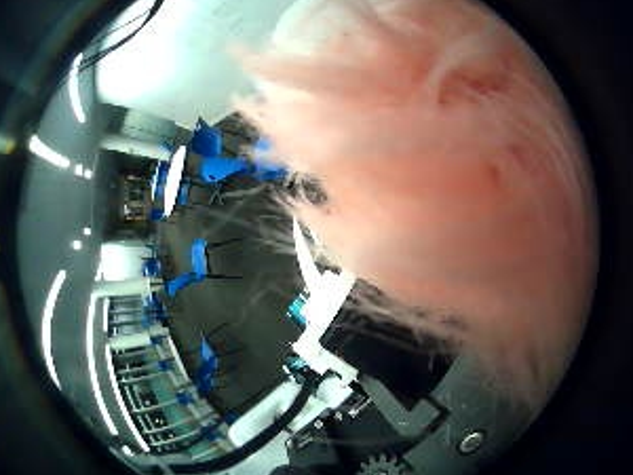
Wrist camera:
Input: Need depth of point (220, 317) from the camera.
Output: 2.09 m
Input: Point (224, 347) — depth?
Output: 2.04 m
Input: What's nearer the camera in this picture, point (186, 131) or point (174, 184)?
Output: point (174, 184)
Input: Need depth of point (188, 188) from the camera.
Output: 2.12 m
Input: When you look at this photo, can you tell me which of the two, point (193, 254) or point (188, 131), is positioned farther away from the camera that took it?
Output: point (188, 131)
